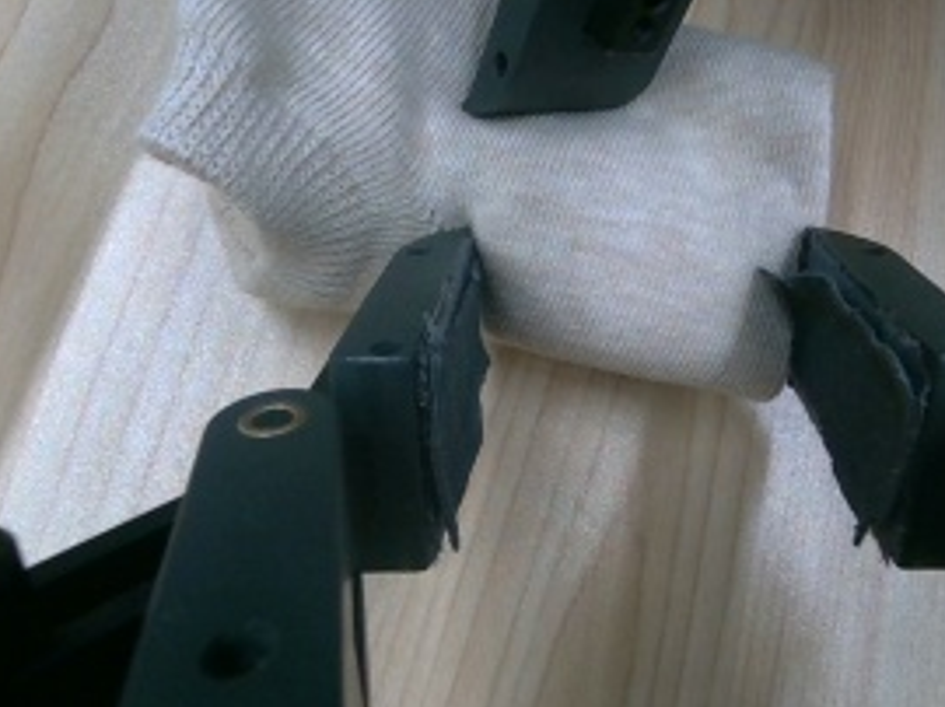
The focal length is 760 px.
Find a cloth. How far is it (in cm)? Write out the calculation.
Pixel: (631, 204)
Endpoints: (177, 52), (795, 234)
Size in the image = sqrt((795 - 177)^2 + (234 - 52)^2) = 644 px
True size: about 7.2 cm
Depth = focal length * true size / size in the image = 760 * 7.2 / 644 = 8.5 cm
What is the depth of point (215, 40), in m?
0.075
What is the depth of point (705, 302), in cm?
9.1
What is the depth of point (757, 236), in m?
0.093
